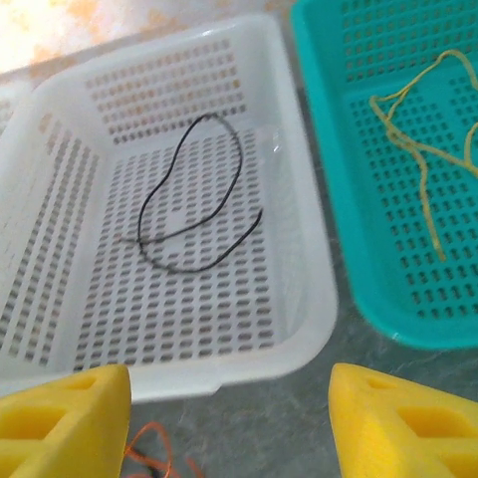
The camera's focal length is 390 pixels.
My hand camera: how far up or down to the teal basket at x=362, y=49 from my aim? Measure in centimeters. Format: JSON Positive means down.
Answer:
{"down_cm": -7.1}
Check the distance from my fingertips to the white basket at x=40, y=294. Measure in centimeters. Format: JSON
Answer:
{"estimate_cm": 28.6}
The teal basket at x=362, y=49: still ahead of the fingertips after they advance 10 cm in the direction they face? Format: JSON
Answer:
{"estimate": true}
